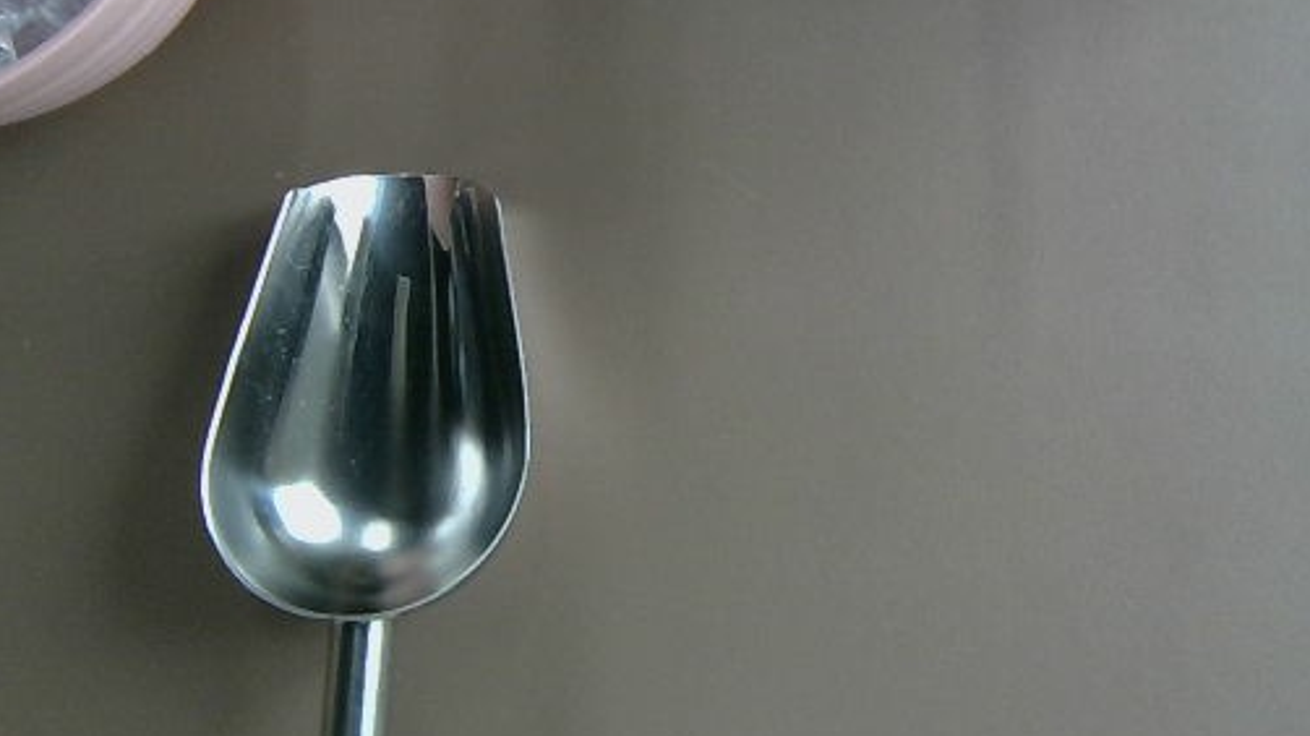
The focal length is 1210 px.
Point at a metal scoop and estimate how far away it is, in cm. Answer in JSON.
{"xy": [371, 429], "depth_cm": 38.8}
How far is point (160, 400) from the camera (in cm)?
40.5
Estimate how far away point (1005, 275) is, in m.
0.423
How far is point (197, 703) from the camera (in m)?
0.395
